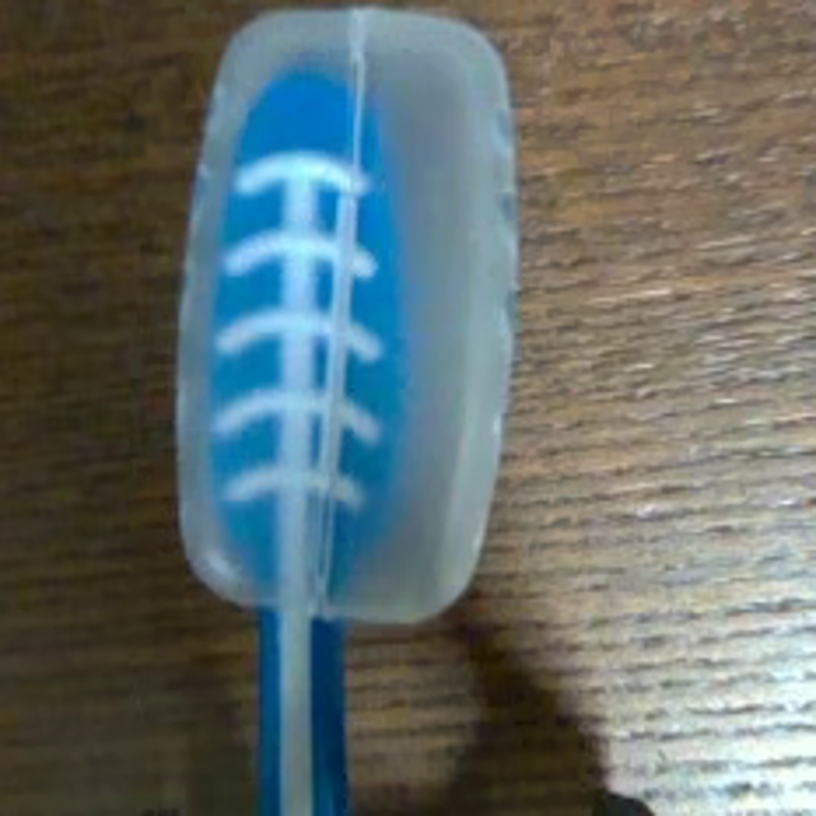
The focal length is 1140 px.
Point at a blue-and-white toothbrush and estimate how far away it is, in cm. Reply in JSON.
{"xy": [348, 267], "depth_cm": 6.8}
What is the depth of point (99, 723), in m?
0.10
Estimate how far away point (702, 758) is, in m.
0.10
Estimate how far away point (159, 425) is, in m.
0.09
